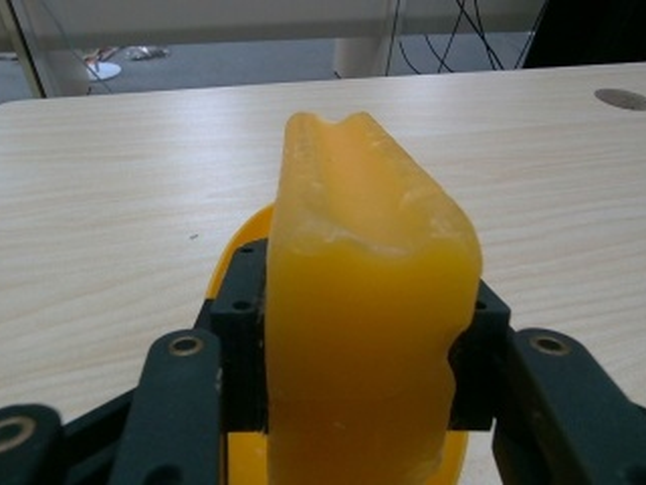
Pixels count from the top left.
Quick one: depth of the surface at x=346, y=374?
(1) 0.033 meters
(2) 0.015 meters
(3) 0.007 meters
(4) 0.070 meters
(4)
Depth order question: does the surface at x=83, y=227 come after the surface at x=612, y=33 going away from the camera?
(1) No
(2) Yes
(1)
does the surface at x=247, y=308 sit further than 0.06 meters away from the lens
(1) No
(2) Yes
(2)
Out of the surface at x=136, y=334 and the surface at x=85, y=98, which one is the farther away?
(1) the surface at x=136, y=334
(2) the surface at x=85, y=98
(2)
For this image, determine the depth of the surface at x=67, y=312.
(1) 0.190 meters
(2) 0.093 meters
(1)
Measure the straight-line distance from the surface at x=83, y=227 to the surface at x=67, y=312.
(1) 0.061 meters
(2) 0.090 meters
(1)
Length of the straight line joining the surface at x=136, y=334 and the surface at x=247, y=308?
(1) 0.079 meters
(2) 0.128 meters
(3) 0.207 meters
(2)
